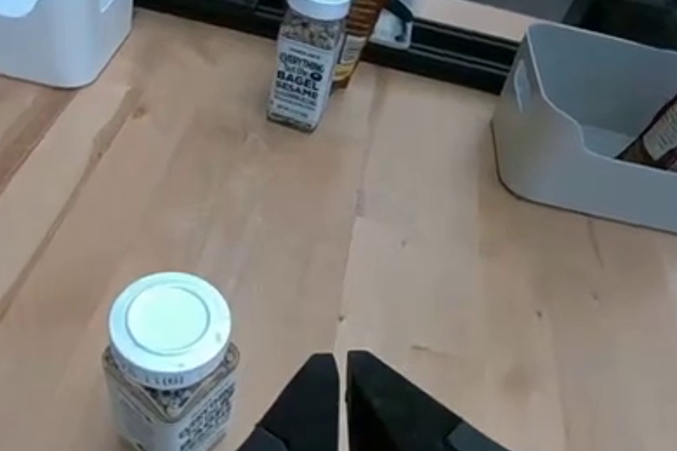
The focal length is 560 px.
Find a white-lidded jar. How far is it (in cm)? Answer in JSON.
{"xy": [170, 354], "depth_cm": 19.7}
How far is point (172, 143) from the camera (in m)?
0.42
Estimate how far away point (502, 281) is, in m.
0.39
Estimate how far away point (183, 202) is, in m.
0.39
